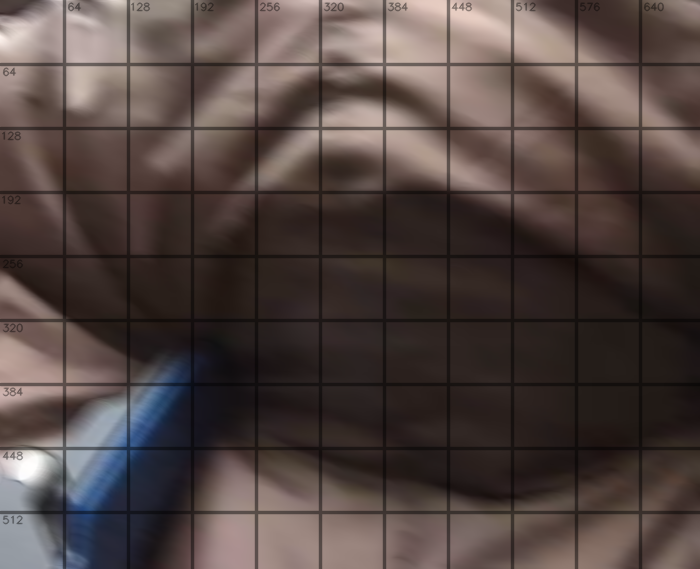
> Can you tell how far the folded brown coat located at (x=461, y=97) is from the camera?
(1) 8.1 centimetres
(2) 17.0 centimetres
1
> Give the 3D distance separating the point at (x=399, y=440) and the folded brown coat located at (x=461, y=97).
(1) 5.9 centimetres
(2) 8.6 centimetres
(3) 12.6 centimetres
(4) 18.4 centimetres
1
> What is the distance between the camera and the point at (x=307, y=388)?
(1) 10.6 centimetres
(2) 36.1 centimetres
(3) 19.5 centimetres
1
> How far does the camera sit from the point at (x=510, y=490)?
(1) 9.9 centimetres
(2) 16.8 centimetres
1
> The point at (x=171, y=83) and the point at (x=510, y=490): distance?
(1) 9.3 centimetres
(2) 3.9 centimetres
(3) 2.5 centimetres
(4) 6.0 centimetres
1
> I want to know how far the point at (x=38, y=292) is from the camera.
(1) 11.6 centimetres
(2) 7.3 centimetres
1
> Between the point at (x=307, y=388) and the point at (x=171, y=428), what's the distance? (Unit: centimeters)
2.6 centimetres.
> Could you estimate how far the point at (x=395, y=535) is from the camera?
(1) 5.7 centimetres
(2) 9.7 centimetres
2
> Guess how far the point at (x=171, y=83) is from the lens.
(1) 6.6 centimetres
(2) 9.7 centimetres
2
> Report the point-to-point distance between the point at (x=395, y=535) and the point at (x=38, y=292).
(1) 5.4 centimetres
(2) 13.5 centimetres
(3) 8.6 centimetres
3
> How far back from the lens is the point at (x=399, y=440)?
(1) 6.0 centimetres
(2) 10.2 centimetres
2
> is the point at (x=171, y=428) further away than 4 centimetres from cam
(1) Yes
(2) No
1
